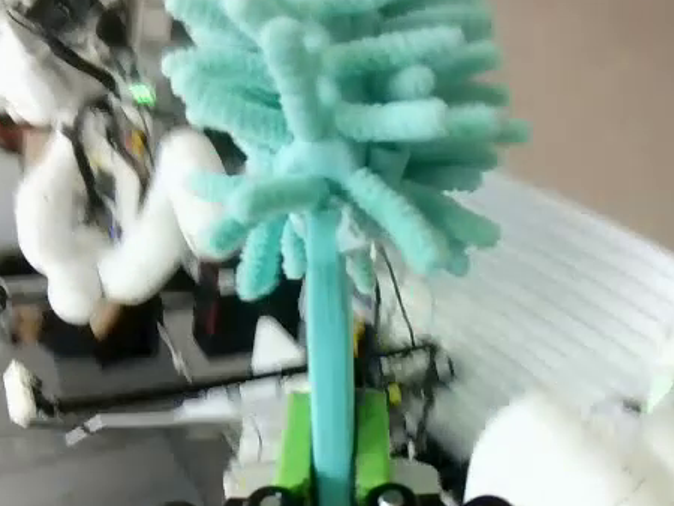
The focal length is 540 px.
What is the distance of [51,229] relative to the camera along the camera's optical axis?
2.984 feet

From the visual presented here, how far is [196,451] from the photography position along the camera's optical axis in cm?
398.4

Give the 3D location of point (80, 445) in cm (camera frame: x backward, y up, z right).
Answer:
(-350.5, -140.1, -190.2)

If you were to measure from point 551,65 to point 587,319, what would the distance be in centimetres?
36.0

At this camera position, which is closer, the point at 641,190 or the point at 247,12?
the point at 247,12

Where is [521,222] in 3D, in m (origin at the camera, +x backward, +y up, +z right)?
(-0.806, 0.051, 0.287)

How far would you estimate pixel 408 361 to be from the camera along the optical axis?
3.342ft

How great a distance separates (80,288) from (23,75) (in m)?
0.43

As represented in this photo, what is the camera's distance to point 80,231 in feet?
3.32

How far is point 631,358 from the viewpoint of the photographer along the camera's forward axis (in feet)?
2.17

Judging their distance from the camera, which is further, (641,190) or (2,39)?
(2,39)

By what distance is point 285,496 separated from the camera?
0.10 m

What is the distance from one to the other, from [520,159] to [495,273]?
0.845ft

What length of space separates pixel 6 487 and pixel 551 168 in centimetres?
360.7

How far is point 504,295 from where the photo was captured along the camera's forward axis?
843 mm

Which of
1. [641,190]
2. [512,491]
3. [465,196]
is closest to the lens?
[512,491]

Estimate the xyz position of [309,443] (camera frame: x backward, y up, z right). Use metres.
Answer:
(-0.119, -0.044, -0.006)

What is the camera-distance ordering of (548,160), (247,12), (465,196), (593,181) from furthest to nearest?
(465,196) → (548,160) → (593,181) → (247,12)

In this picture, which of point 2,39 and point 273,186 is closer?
point 273,186

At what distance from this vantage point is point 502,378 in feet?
2.78

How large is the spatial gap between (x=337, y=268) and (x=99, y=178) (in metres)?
3.09

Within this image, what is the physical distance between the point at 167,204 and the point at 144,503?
125.76 inches

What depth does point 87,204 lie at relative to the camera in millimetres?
1003
